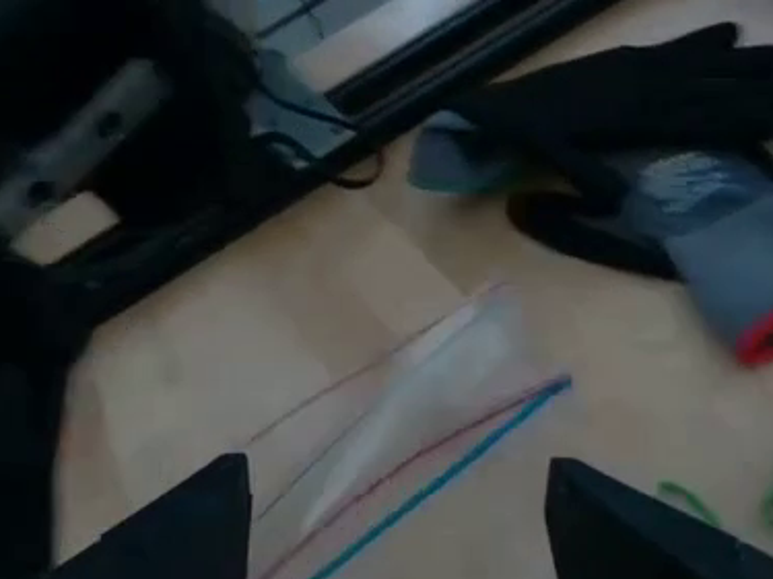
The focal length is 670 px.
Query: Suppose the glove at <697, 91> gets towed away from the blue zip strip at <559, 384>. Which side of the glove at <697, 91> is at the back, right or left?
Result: Left.
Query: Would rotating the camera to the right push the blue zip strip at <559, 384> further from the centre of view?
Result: No.
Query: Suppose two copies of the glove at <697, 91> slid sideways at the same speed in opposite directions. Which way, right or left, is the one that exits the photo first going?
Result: Right.
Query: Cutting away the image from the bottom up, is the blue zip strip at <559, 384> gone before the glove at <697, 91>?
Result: Yes.
